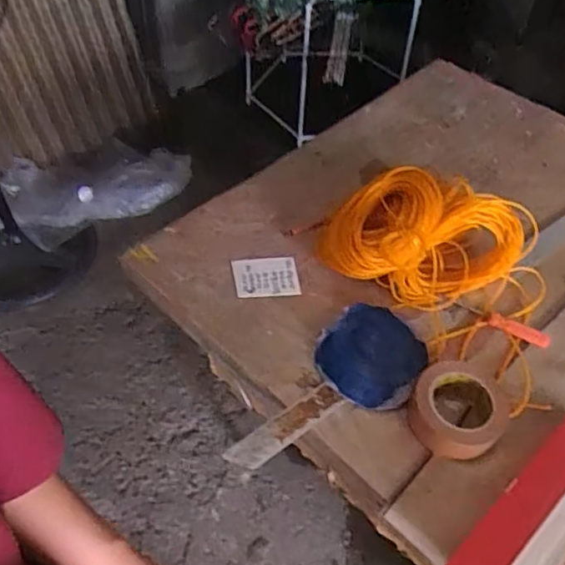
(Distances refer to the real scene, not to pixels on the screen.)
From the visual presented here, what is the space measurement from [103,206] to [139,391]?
711mm

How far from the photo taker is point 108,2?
211.8 centimetres

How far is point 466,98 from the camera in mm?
1208

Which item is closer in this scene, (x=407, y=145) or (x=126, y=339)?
(x=407, y=145)

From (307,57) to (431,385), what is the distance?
1961mm

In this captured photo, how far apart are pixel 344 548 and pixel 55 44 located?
188.2 cm

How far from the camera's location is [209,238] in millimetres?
954

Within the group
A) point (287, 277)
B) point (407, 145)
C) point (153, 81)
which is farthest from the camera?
point (153, 81)

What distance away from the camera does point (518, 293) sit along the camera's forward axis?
2.894 ft

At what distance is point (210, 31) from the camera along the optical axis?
2.019m

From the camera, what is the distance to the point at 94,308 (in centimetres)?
178.8

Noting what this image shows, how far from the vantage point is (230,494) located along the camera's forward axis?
1433mm

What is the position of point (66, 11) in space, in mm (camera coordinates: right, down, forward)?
(-768, -961, 1979)

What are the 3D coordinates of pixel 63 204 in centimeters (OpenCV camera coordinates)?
(-78.4, -27.9, 199.6)

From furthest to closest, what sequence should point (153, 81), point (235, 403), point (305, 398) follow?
point (153, 81)
point (235, 403)
point (305, 398)

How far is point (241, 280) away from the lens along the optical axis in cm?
88.6

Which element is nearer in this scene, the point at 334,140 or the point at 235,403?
the point at 334,140

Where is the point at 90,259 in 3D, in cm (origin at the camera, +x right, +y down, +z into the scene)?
(-65.5, -7.9, 191.1)

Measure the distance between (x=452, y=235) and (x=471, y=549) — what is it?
0.442 metres

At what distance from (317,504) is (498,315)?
0.792 metres

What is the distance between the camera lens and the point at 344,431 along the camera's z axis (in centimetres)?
73.6

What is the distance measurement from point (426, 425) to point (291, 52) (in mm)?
1974

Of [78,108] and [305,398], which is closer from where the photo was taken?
[305,398]
